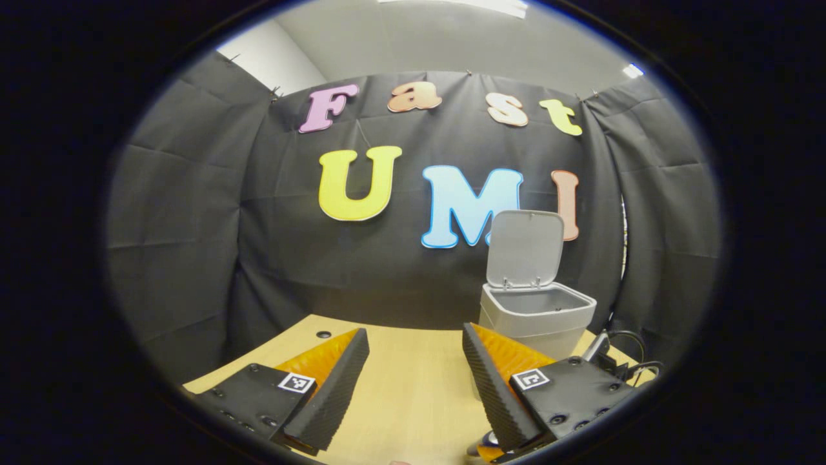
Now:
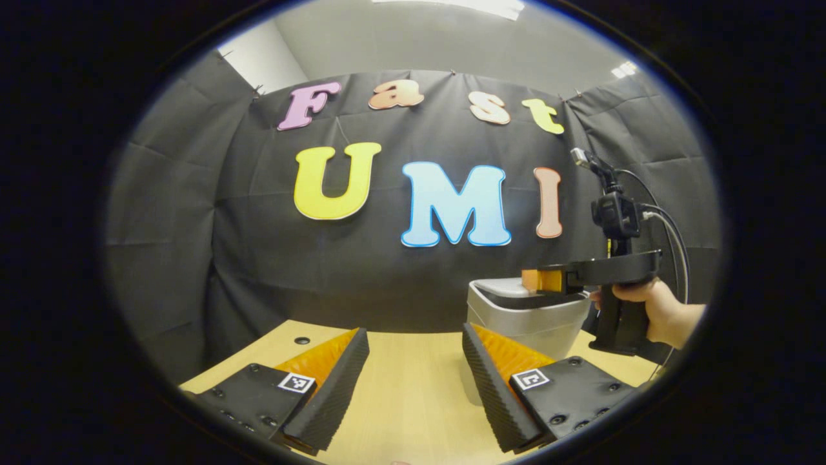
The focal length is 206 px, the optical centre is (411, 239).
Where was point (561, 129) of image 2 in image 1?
[579, 130]
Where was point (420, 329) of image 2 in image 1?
[437, 326]
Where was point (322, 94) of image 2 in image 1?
[341, 97]
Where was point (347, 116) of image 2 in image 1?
[367, 119]
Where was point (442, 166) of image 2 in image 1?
[461, 169]
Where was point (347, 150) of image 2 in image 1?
[369, 153]
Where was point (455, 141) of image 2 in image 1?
[474, 144]
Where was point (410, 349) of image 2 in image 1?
[425, 345]
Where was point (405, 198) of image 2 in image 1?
[425, 201]
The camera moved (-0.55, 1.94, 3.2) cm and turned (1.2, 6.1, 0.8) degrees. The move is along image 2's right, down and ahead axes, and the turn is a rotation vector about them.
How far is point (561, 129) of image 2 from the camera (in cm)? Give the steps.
Same point in image 1: (579, 130)
Lens distortion: too large to triangulate
Depth ≈ 76.6 cm
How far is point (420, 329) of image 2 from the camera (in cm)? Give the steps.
Same point in image 1: (437, 326)
Lens distortion: too large to triangulate
Depth ≈ 72.9 cm
